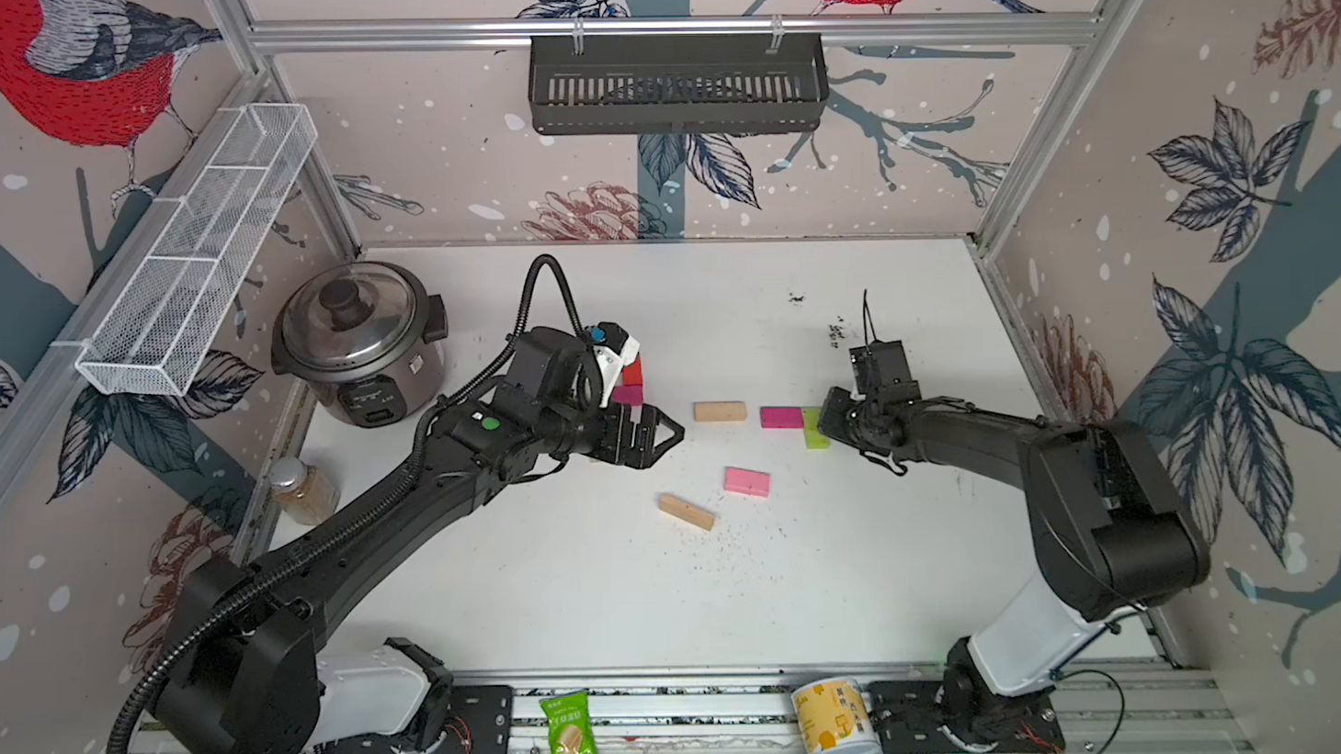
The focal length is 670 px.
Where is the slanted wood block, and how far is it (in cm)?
(673, 506), 90.6 cm
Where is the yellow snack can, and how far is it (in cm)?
(836, 725), 68.6 cm
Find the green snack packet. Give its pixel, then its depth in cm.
(567, 715), 74.0 cm
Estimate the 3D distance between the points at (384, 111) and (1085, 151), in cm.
107.7
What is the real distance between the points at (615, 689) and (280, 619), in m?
0.477
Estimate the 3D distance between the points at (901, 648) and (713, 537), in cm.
25.3
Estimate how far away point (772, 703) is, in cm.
77.9
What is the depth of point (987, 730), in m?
0.689
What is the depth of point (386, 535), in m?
0.483
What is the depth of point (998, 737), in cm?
68.6
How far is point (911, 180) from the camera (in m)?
1.183
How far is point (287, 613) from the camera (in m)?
0.419
